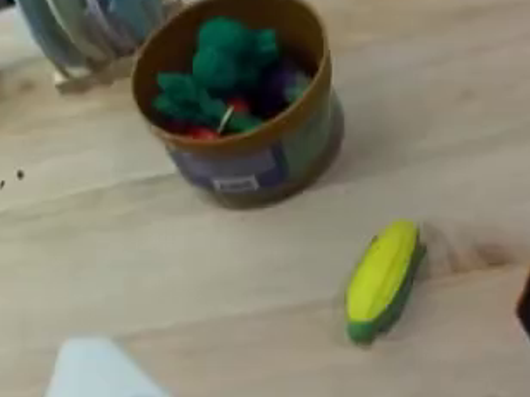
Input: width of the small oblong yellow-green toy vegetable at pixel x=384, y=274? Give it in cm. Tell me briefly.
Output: The small oblong yellow-green toy vegetable at pixel x=384, y=274: about 3.6 cm.
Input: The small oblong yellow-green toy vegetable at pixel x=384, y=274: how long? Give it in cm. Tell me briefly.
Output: About 9.0 cm, I think.
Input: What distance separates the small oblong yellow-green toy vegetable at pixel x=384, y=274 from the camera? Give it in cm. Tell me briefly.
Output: Roughly 39.8 cm.
